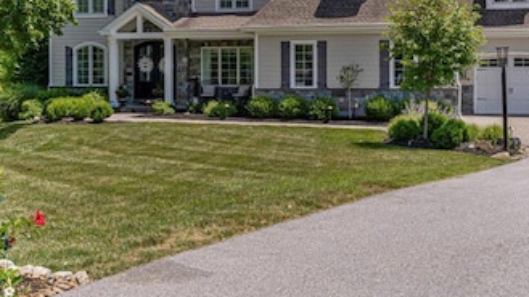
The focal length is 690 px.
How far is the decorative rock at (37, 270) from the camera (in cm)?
571.9
